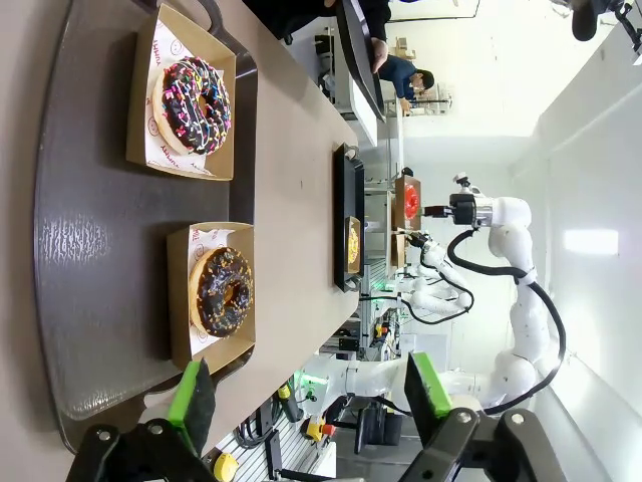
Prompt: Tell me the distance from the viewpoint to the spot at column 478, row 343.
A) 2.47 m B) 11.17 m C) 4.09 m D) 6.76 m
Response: C)

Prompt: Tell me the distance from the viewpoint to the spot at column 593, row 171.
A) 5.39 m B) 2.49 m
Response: B)

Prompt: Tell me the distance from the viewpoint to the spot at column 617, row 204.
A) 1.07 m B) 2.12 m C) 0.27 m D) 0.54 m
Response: B)

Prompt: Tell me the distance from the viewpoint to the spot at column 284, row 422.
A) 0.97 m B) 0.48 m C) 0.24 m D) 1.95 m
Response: A)

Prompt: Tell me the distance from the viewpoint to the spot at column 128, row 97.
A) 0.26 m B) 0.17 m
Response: A)

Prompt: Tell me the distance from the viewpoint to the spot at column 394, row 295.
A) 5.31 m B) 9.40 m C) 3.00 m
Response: C)

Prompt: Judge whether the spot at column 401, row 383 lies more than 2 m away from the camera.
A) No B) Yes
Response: A)

